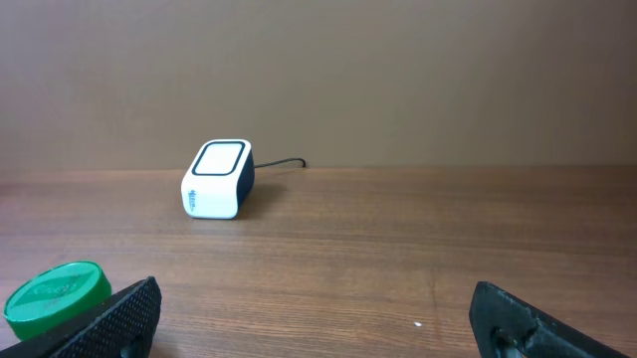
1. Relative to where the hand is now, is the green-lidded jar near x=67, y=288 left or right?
left
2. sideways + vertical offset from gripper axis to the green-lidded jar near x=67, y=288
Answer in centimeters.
left: 20 cm and down: 11 cm
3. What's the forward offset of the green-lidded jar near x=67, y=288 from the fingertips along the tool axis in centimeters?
12 cm
